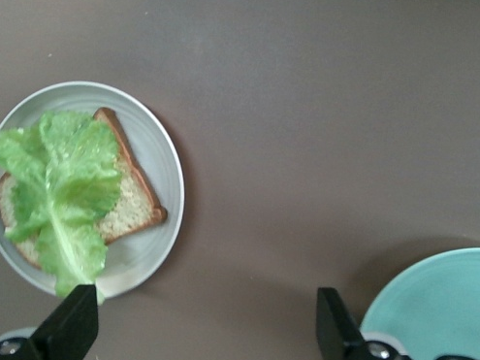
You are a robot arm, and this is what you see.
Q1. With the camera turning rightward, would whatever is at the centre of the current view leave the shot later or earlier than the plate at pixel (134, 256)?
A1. later

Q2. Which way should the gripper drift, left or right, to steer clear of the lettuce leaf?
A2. right

